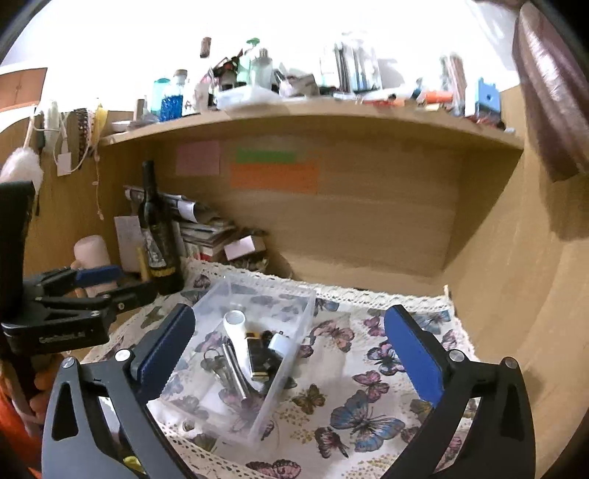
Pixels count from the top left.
I'm wondering how far the butterfly-print cloth at (368,405) is from the cluttered shelf at (313,110). Answer: Straight line: 36.7 centimeters.
Depth check: which is nearer the camera, the cluttered shelf at (313,110) or the spot at pixel (288,132)? Answer: The nearer one is the cluttered shelf at (313,110).
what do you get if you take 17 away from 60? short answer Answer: it's 43
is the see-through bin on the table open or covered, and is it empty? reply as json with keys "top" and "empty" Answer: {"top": "open", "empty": false}
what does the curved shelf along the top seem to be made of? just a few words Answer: light-coloured wood
From the dark wine bottle at (157,235), how far is the spot at (235,373)? Answer: Roughly 30.3 centimeters.
distance from camera to the butterfly-print cloth at (368,405)? Answer: About 22.6 centimeters from the camera.
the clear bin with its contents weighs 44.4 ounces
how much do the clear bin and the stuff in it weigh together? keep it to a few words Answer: 44.4 ounces
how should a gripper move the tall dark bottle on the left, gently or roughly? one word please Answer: gently
